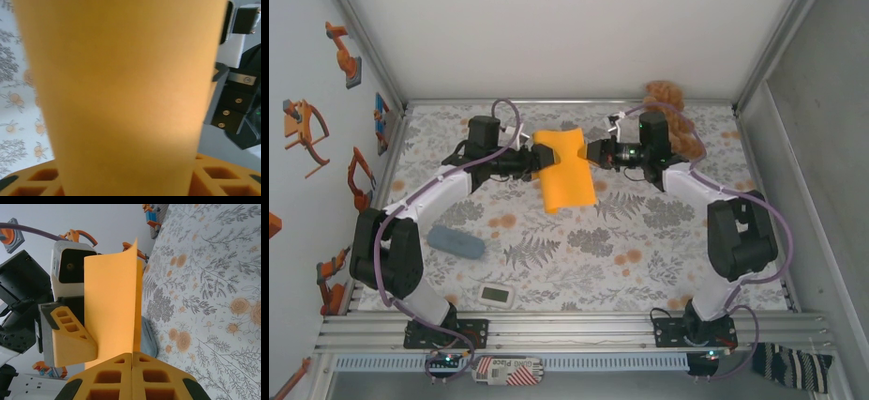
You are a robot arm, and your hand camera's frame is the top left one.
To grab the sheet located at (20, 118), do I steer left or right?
My answer: left.
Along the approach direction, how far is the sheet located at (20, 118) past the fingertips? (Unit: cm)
12.3 centimetres more.
